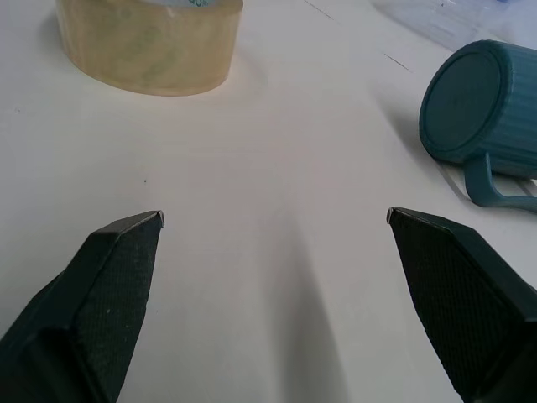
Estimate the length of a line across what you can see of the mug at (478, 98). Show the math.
Real span ~ 10.1 cm
Opposite edges: (478, 41), (478, 205)
Span in pixels = 205 - 41 = 164 px
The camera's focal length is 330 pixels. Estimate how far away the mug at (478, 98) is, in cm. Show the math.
Depth = focal length * real span / span in pixels = 330 * 10.1 / 164 = 20.3 cm
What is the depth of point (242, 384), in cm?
10.2
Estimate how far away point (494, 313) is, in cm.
6.0
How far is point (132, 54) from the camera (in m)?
0.17
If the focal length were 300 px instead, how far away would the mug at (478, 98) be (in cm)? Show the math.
Depth = focal length * real span / span in pixels = 300 * 10.1 / 164 = 18.5 cm
